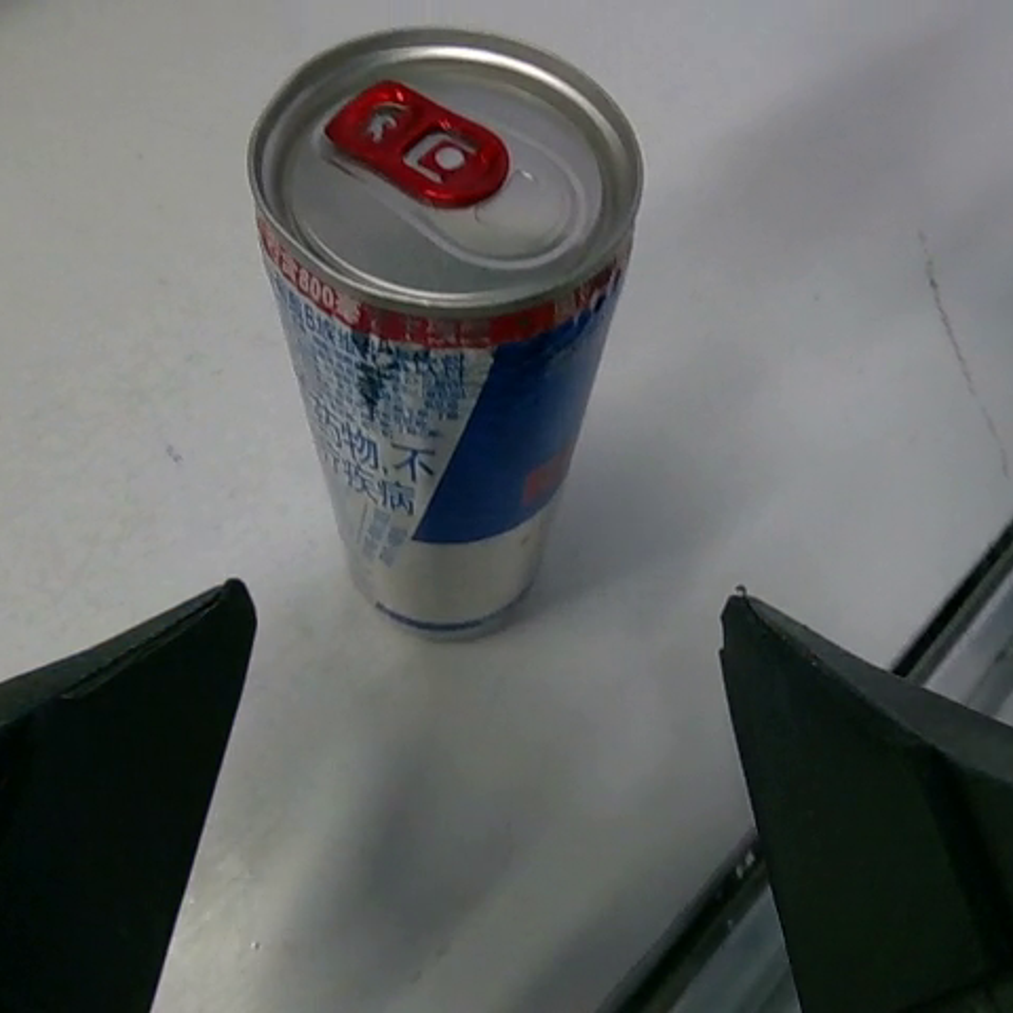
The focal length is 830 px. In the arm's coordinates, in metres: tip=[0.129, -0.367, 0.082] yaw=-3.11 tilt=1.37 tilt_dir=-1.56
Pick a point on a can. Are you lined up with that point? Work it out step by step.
Can: pixel (446, 338)
Spot straight below the gripper: (461, 708)
Gap right in the image ~ -0.010 m
Gap up in the image ~ 0.015 m
Image right, in the arm's axes = (cos(yaw), sin(yaw)) = (cos(-3.11), sin(-3.11)) = (-1.000, -0.032)
Image up, in the arm's axes = (-sin(yaw), cos(yaw)) = (0.032, -1.000)
Move = gap right * image right + gap up * image up = -0.010 * (-1.000, -0.032) + 0.015 * (0.032, -1.000) = (0.010, -0.015) m
New position = tip + move = (0.129, -0.367) + (0.010, -0.015) = (0.139, -0.382) m
Distance to move = sqrt(0.010**2 + (-0.015)**2) = 0.018 m
Lined up (within 0.02 m)? 0.018 < 0.02, so yes
